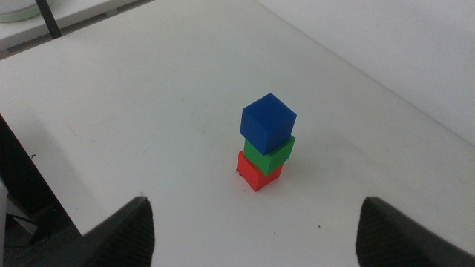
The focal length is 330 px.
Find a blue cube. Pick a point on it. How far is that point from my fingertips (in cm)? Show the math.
Where the fingertips would meet: at (253, 225), depth ≈ 11.9 cm
Blue cube: at (268, 121), depth ≈ 42.2 cm
Ahead = object depth - fingertip depth = 42.2 - 11.9 = 30.3 cm
Right of the fingertips ≈ 3.8 cm
Down from the fingertips ≈ -5.0 cm
Total distance = √(ahead² + right² + down²) = √(30.3² + 3.8² + (-5.0)²) = 30.9 cm
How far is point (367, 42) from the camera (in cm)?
67.3
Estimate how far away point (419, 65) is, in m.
0.619
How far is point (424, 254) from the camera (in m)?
0.081
